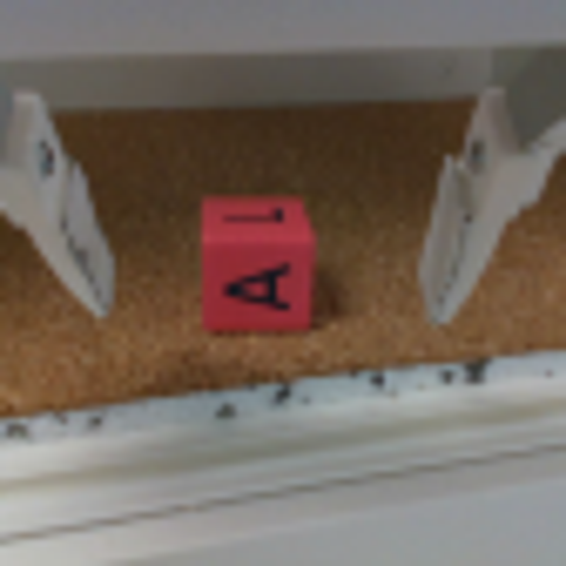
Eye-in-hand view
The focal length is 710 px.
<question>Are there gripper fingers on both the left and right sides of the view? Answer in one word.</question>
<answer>Yes</answer>
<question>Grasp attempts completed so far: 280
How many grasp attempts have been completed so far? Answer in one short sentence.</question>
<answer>So far, 280 grasp attempts have been completed.</answer>
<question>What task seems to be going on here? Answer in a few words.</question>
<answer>Picking up a small block</answer>
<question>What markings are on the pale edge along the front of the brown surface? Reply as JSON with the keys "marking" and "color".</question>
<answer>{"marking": "chips or specks", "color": "dark"}</answer>
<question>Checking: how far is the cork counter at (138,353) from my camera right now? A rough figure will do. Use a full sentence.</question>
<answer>Along the camera's viewing axis, the cork counter at (138,353) is 22 centimetres out.</answer>
